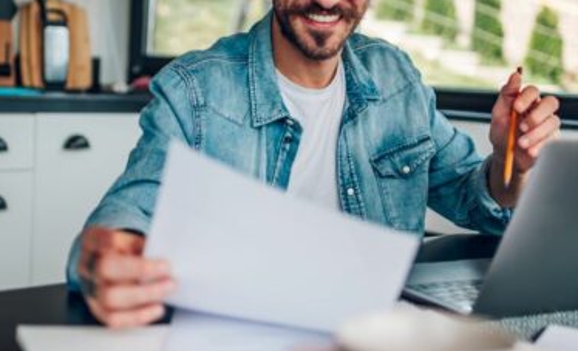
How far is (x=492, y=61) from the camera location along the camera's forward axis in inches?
104

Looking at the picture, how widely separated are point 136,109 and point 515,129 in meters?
1.93

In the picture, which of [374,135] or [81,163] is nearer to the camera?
[374,135]

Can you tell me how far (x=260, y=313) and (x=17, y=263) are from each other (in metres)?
2.14

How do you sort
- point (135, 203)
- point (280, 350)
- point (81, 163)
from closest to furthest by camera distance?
point (280, 350) < point (135, 203) < point (81, 163)

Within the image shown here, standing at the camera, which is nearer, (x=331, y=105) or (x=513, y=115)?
(x=513, y=115)

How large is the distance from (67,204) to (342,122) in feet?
5.03

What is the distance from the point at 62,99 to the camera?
2836 millimetres

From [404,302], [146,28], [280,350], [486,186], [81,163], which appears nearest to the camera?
[280,350]

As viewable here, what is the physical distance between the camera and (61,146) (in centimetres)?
287

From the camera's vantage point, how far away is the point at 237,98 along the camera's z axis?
1.51 metres

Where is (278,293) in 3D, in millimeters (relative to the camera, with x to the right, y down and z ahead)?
(-8, 93, 784)

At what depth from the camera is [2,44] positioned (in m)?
3.28

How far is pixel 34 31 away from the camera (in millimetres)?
3293

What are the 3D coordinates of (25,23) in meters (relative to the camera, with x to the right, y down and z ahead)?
(-0.89, -0.51, 3.31)

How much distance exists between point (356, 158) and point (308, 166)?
84 millimetres

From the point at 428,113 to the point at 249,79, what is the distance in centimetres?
33

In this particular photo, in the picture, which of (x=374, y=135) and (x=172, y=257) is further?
(x=374, y=135)

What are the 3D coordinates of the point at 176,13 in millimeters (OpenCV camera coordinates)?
(-406, -589, 3565)

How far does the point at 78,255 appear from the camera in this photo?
1050mm

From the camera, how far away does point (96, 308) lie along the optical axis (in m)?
0.86

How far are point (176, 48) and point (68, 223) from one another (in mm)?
915

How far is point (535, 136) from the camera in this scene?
50.6 inches
